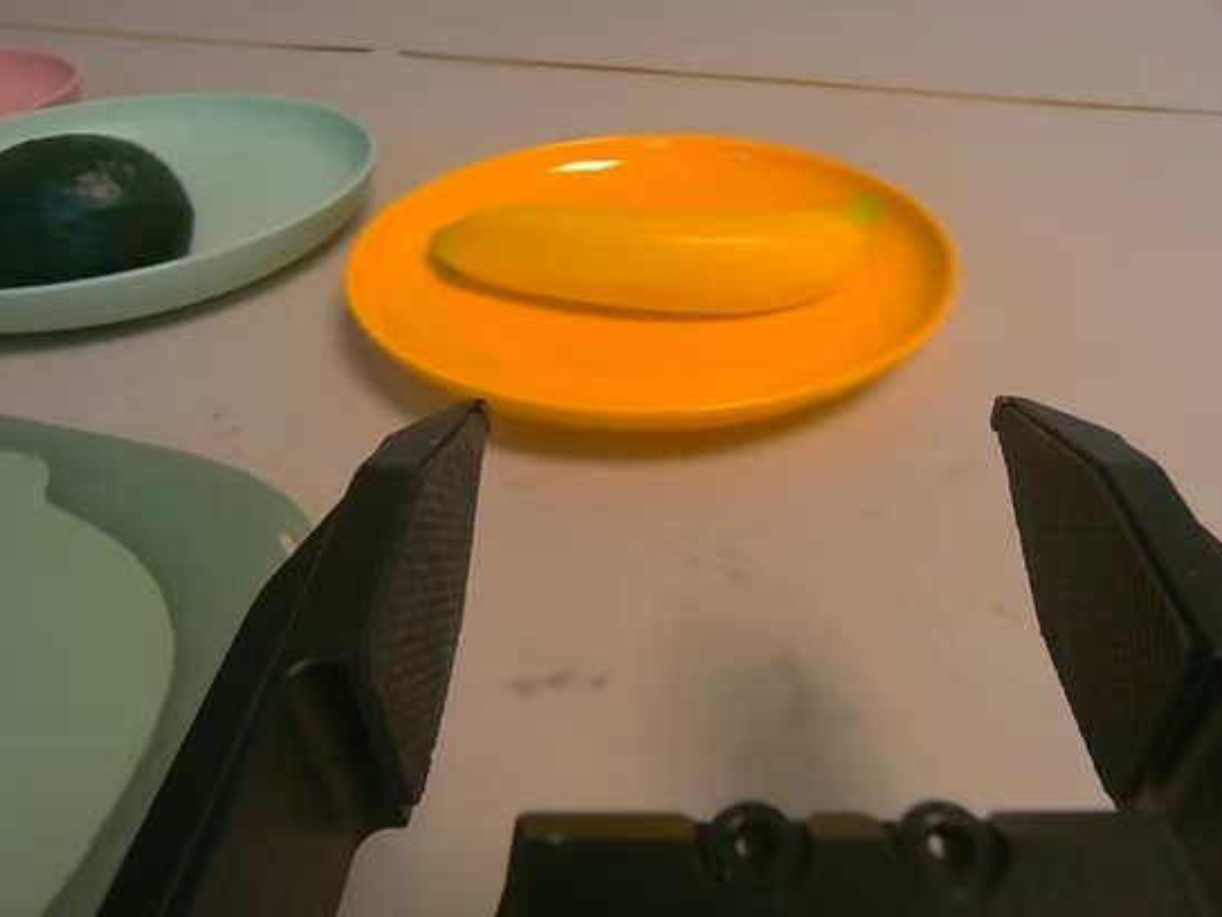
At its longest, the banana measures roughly 137 mm.
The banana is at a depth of 285 mm.
